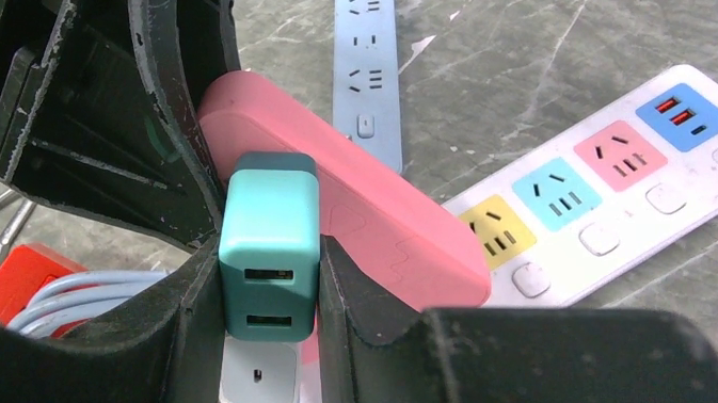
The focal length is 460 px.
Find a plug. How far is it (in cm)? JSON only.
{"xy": [271, 215], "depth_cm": 12.1}
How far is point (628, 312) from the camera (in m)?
0.04
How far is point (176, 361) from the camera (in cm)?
7.5
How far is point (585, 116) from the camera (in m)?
0.30
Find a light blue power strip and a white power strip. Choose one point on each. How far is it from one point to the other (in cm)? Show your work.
Light blue power strip: at (366, 61), depth ≈ 32.0 cm
White power strip: at (595, 200), depth ≈ 24.5 cm
Difference in the image plane ≈ 14.6 cm
Depth difference = 32.0 - 24.5 = 7.5 cm
Distance = sqrt(difference in the image plane^2 + depth difference^2) = sqrt(14.6^2 + 7.5^2) = 16.4 cm
